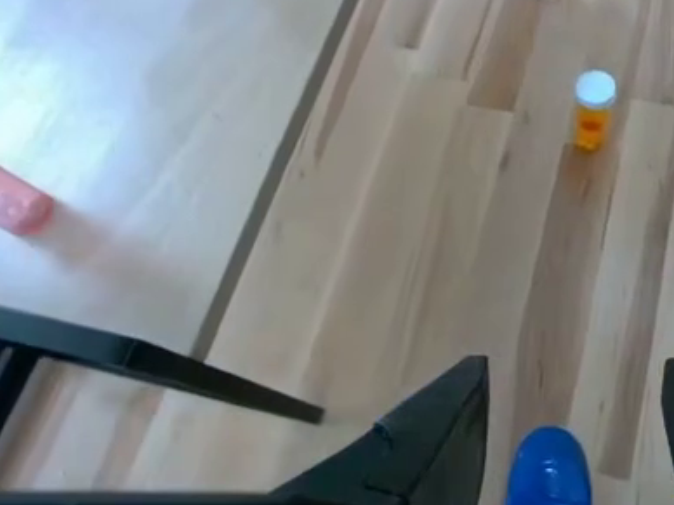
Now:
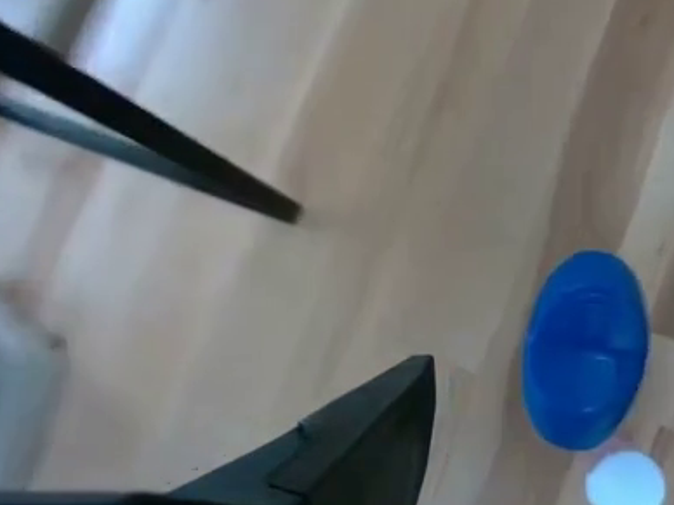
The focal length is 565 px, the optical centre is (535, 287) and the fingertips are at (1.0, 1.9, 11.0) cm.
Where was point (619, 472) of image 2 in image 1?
out of view
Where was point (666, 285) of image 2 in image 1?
[609, 435]
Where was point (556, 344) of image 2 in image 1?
[528, 501]
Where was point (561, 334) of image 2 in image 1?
[530, 493]
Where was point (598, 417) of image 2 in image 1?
out of view
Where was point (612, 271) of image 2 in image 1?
[561, 442]
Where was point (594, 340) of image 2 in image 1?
[552, 497]
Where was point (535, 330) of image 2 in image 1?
[512, 492]
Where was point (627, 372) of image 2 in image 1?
out of view
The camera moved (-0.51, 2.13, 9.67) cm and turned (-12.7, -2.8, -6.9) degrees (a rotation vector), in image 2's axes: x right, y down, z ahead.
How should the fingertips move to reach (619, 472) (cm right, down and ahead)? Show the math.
In image 1: out of view, so can't triangulate
Depth by eye ≈ 20.3 cm
Right of the camera = (x − centre x) × depth ÷ focal length = (619 − 535) × 20.3 ÷ 565 = 3.0 cm
Down from the camera = (y − centre y) × depth ÷ focal length = (472 − 287) × 20.3 ÷ 565 = 6.6 cm
Offset = (right, down, depth) − fingertips = (3.0, 6.6, 20.3) − (1.0, 1.9, 11.0) = (2.0, 4.7, 9.3) cm
Between the fingers? no
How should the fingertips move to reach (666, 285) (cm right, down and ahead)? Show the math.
In image 1: (609, 435)
Lens distortion: small
Without the rotation = (609, 435) rotated by (12.7, 2.8, 6.9) degrees = (624, 316)
Disparity in x = 624 − 666 = -42 px
Pixels from centre = 624 − 535 = 89 px
Depth = (focal length × move right − pixels from centre × move ahead) ÷ disparity = (565 × (-0.51) − 89 × 9.67) ÷ (-42) = (-288.15 − 860.63) ÷ (-42) = -1148.78 ÷ (-42) = 27.4 cm
Right of the camera = (x − centre x) × depth ÷ focal length = (666 − 535) × 27.4 ÷ 565 = 6.4 cm
Down from the camera = (y − centre y) × depth ÷ focal length = (285 − 287) × 27.4 ÷ 565 = -0.1 cm
Offset = (right, down, depth) − fingertips = (6.4, -0.1, 27.4) − (1.0, 1.9, 11.0) = (5.4, -2.0, 16.4) cm
Between the fingers? no
